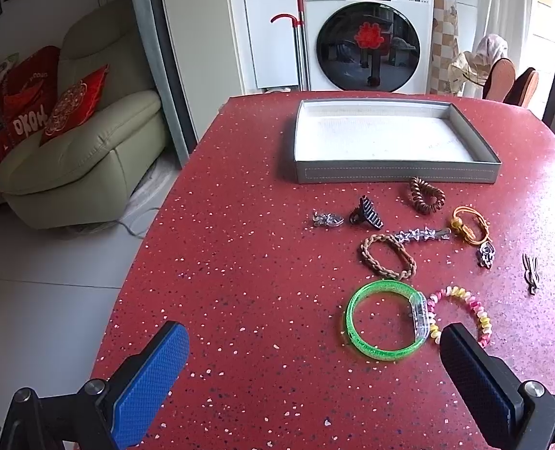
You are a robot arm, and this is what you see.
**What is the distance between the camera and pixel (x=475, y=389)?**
Estimated at 6.7cm.

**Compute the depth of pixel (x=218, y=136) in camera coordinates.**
Around 52.5cm.

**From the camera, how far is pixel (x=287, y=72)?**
Somewhere near 133.2cm.

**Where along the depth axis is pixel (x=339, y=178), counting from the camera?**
It's roughly 37.1cm from the lens.

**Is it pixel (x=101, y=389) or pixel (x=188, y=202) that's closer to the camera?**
pixel (x=101, y=389)

